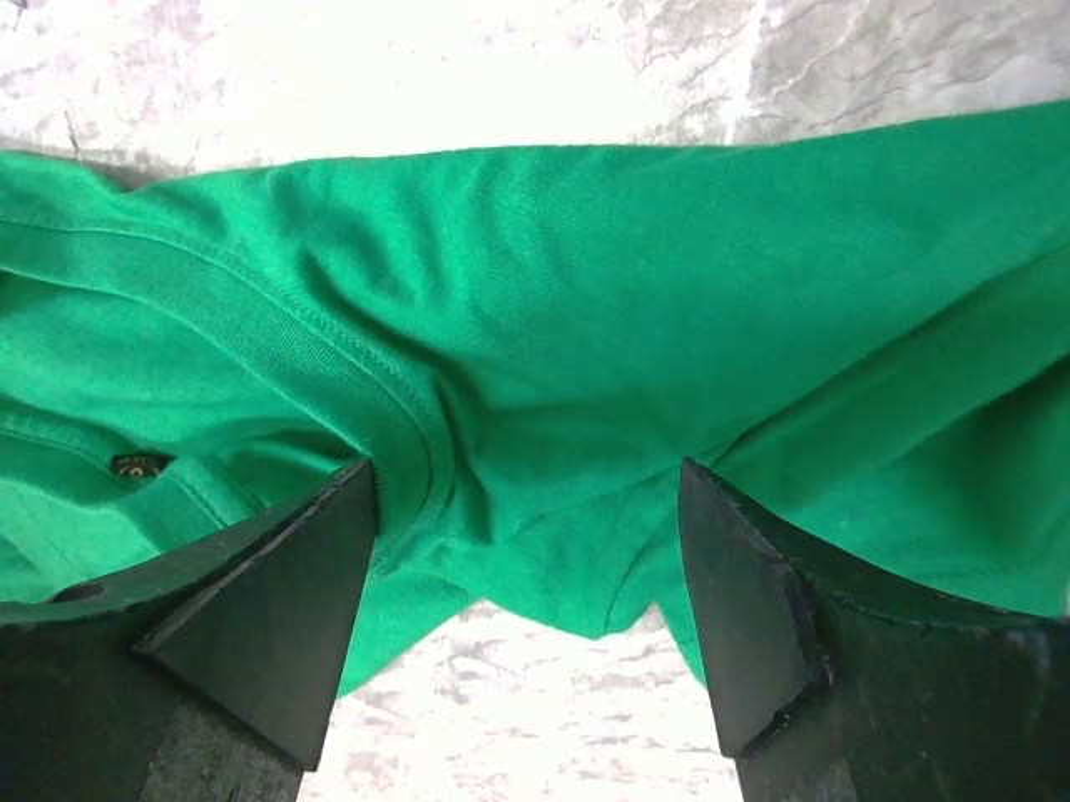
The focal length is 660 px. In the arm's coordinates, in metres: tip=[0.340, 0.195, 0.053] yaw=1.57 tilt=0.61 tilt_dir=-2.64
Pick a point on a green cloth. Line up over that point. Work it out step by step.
Green cloth: pixel (826, 318)
Where the gripper would land: (562, 435)
Offset right in the picture ≈ 0.061 m
Offset up in the picture ≈ 0.035 m
Picture right, in the arm's axes = (cos(yaw), sin(yaw)) = (cos(1.57), sin(1.57)) = (0.001, 1.000)
Picture up, in the arm's axes = (-sin(yaw), cos(yaw)) = (-1.000, 0.001)
Move = offset right · picture right + offset up · picture up = 0.061 · (0.001, 1.000) + 0.035 · (-1.000, 0.001) = (-0.035, 0.061) m
Target = tip + move = (0.340, 0.195) + (-0.035, 0.061) = (0.305, 0.256) m
Length of the move = √((-0.035)² + 0.061²) = 0.070 m
Lined up already (within 0.02 m)? 0.070 ≥ 0.02, so no
